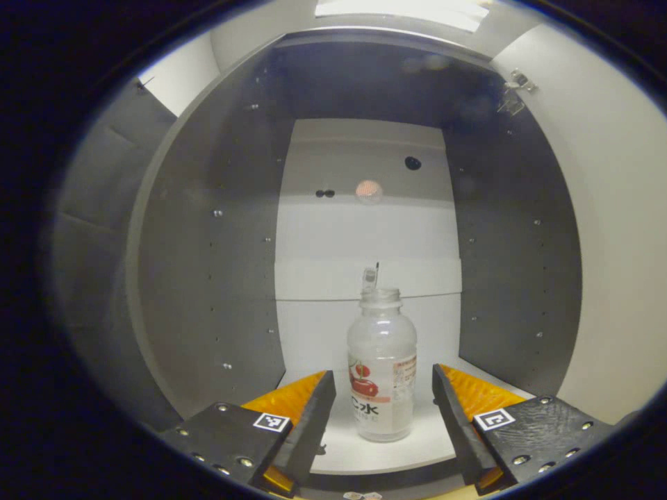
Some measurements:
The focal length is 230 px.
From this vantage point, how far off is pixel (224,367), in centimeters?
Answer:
Approximately 17.6 centimeters.
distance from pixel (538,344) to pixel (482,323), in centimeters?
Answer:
Approximately 14.5 centimeters.
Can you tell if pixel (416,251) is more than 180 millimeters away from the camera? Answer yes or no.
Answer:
Yes.
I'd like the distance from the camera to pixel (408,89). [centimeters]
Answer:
Approximately 31.0 centimeters.
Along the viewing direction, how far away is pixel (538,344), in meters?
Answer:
Approximately 0.167 meters.
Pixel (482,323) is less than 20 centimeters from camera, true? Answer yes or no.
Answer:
No.
